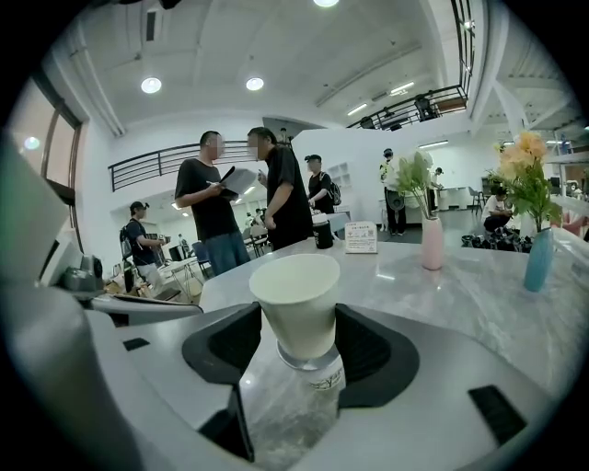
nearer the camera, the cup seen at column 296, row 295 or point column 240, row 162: the cup seen at column 296, row 295
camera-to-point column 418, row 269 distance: 11.8 inches
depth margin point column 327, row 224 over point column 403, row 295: 15.5 inches
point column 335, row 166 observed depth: 143.7 inches
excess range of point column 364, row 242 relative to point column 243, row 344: 16.3 inches
